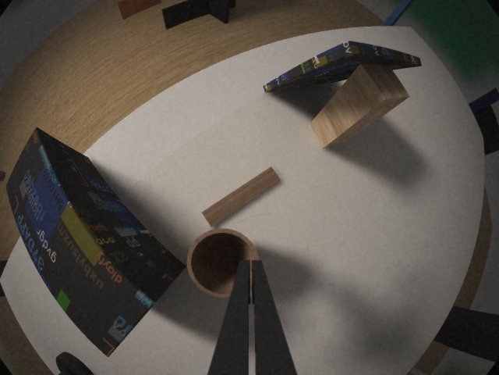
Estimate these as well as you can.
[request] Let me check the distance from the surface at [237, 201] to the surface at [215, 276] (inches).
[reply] 3
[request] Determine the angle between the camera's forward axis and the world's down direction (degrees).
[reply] 13
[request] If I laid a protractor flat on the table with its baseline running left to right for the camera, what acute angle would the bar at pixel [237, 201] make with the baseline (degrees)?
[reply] 35
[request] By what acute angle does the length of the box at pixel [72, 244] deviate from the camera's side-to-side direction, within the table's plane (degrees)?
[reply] 39
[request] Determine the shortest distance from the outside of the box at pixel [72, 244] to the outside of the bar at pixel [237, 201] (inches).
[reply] 2
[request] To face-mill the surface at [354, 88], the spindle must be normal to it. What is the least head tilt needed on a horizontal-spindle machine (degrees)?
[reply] 0
